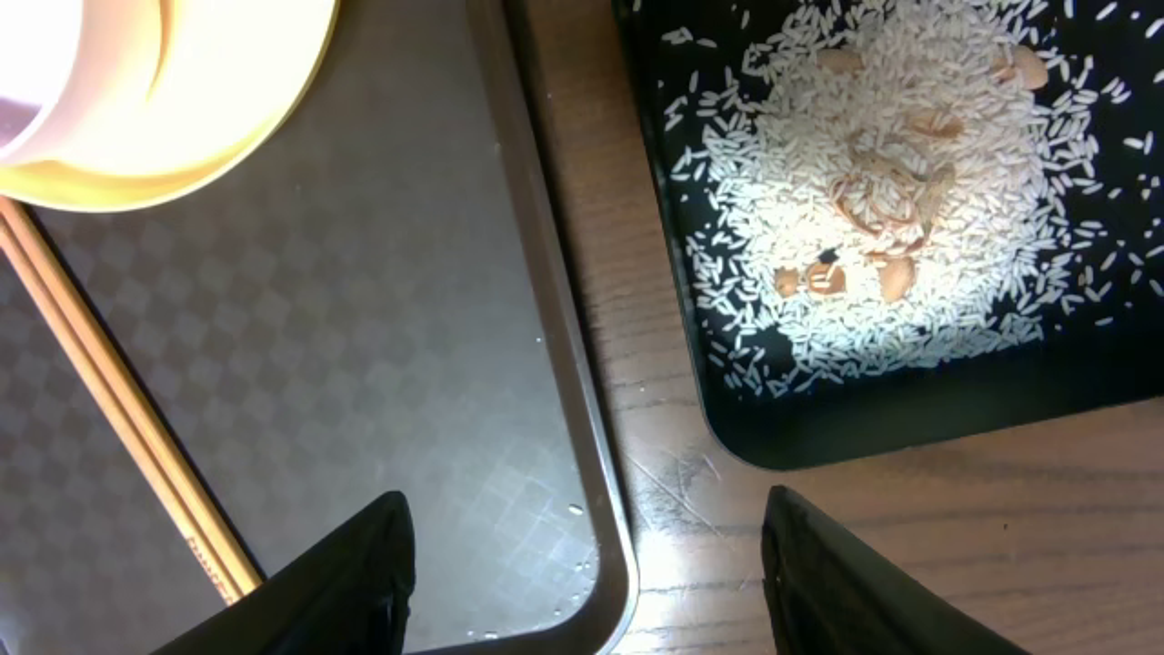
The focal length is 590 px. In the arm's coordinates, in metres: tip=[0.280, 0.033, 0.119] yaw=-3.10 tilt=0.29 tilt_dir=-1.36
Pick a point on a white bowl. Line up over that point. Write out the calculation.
White bowl: at (82, 44)
Where the gripper would land: (594, 368)
Offset right in the picture ≈ -0.142 m
Offset up in the picture ≈ 0.102 m
Picture right, in the arm's axes = (cos(yaw), sin(yaw)) = (cos(-3.10), sin(-3.10)) = (-0.999, -0.042)
Picture up, in the arm's axes = (-sin(yaw), cos(yaw)) = (0.042, -0.999)
Move = offset right × picture right + offset up × picture up = -0.142 × (-0.999, -0.042) + 0.102 × (0.042, -0.999) = (0.146, -0.096) m
Target = tip + move = (0.280, 0.033) + (0.146, -0.096) = (0.426, -0.063) m
Distance to move = √(0.146² + (-0.096)²) = 0.175 m
Lined up already (within 0.02 m)? 0.175 ≥ 0.02, so no
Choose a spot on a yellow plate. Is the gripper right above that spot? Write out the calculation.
Yellow plate: at (240, 64)
Where the gripper would land: (594, 368)
Offset right in the picture ≈ -0.126 m
Offset up in the picture ≈ 0.109 m
Picture right, in the arm's axes = (cos(yaw), sin(yaw)) = (cos(-3.10), sin(-3.10)) = (-0.999, -0.042)
Picture up, in the arm's axes = (-sin(yaw), cos(yaw)) = (0.042, -0.999)
Move = offset right × picture right + offset up × picture up = -0.126 × (-0.999, -0.042) + 0.109 × (0.042, -0.999) = (0.130, -0.104) m
Target = tip + move = (0.280, 0.033) + (0.130, -0.104) = (0.410, -0.071) m
Distance to move = √(0.130² + (-0.104)²) = 0.166 m
Lined up (within 0.02 m)? 0.166 ≥ 0.02, so no
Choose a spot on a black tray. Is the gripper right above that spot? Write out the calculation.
Black tray: at (1088, 370)
Where the gripper would land: (594, 368)
Offset right in the picture ≈ 0.164 m
Offset up in the picture ≈ 0.005 m
Picture right, in the arm's axes = (cos(yaw), sin(yaw)) = (cos(-3.10), sin(-3.10)) = (-0.999, -0.042)
Picture up, in the arm's axes = (-sin(yaw), cos(yaw)) = (0.042, -0.999)
Move = offset right × picture right + offset up × picture up = 0.164 × (-0.999, -0.042) + 0.005 × (0.042, -0.999) = (-0.164, -0.012) m
Target = tip + move = (0.280, 0.033) + (-0.164, -0.012) = (0.116, 0.021) m
Distance to move = √((-0.164)² + (-0.012)²) = 0.164 m
Lined up (within 0.02 m)? 0.164 ≥ 0.02, so no
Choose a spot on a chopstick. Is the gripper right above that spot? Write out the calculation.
Chopstick: at (115, 390)
Where the gripper would land: (594, 368)
Offset right in the picture ≈ -0.193 m
Offset up in the picture ≈ -0.012 m
Picture right, in the arm's axes = (cos(yaw), sin(yaw)) = (cos(-3.10), sin(-3.10)) = (-0.999, -0.042)
Picture up, in the arm's axes = (-sin(yaw), cos(yaw)) = (0.042, -0.999)
Move = offset right × picture right + offset up × picture up = -0.193 × (-0.999, -0.042) + (-0.012) × (0.042, -0.999) = (0.192, 0.020) m
Target = tip + move = (0.280, 0.033) + (0.192, 0.020) = (0.472, 0.053) m
Distance to move = √(0.192² + 0.020²) = 0.193 m
Lined up (within 0.02 m)? 0.193 ≥ 0.02, so no
